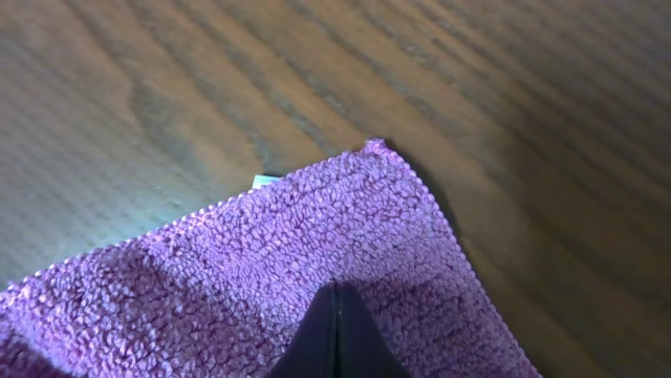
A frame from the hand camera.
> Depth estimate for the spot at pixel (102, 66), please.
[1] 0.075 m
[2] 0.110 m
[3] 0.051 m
2
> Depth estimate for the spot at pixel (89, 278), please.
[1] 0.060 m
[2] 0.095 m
2
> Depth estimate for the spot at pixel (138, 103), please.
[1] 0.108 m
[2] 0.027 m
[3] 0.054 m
1
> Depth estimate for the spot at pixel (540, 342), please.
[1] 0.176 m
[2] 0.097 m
2
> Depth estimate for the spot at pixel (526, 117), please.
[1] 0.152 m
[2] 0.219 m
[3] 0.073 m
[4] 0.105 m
4
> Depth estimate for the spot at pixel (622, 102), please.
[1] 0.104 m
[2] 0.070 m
1
